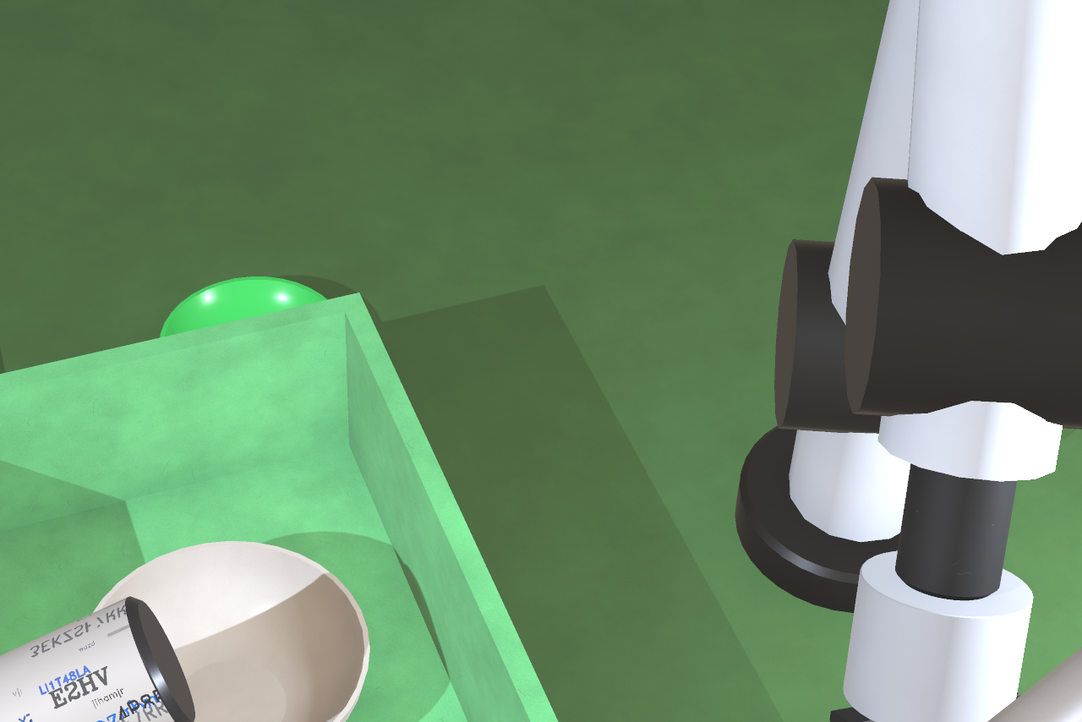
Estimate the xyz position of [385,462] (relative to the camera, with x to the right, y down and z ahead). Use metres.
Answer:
(-0.091, 0.059, 1.285)

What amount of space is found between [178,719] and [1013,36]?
1.681 ft

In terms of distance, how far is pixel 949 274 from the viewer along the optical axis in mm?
941

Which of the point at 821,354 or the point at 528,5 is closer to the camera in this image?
the point at 821,354

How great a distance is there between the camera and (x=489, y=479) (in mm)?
1369

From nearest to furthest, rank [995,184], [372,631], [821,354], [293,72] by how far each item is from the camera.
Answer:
1. [995,184]
2. [821,354]
3. [372,631]
4. [293,72]

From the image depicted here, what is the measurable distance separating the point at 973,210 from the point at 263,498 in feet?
1.834

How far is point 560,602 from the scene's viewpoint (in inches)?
51.27

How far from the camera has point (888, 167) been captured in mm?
1075

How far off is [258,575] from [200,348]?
0.136 meters

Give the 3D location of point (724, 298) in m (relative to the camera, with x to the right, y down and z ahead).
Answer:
(0.125, -0.042, 1.494)

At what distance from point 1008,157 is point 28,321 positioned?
0.751 metres

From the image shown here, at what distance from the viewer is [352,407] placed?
4.399 ft

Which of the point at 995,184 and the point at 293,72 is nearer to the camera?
the point at 995,184

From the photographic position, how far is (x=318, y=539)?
1325mm

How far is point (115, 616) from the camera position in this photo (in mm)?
1074

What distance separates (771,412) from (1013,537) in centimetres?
17.5

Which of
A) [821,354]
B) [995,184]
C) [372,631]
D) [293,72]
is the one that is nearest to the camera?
[995,184]

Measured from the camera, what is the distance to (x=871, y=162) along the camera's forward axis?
1.087 m

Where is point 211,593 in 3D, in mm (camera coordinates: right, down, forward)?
(-190, 134, 1261)

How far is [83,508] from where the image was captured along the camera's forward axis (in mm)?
1332

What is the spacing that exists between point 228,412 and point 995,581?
508mm

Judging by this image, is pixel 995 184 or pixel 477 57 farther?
pixel 477 57
